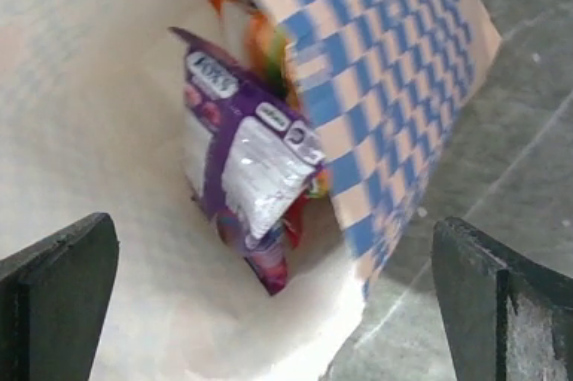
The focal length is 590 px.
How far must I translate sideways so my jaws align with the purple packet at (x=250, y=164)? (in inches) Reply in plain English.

The arm's lateral step to align the jaws with the purple packet at (x=250, y=164) is 1.0 inches to the left.

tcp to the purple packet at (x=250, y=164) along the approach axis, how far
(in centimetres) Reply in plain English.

Along the gripper's pointing direction, the purple packet at (x=250, y=164) lies ahead of the fingertips by 14.5 centimetres.

